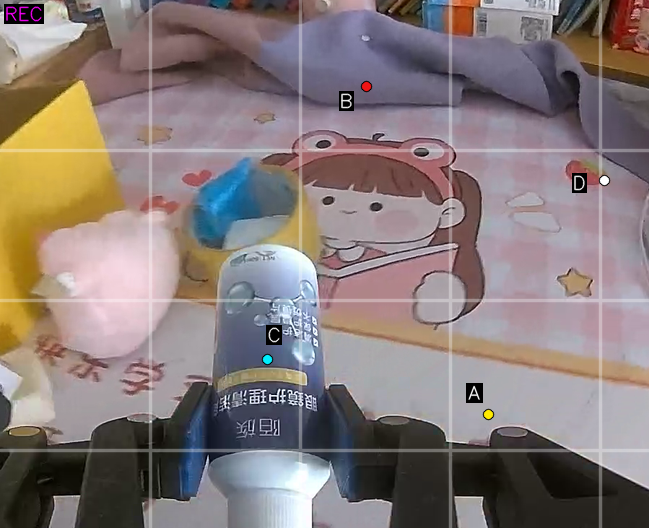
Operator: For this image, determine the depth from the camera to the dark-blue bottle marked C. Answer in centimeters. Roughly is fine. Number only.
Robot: 13
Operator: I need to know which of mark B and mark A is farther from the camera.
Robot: mark B
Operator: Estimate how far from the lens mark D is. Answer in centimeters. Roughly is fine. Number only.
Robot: 41
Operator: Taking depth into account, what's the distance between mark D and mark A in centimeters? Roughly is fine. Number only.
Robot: 25
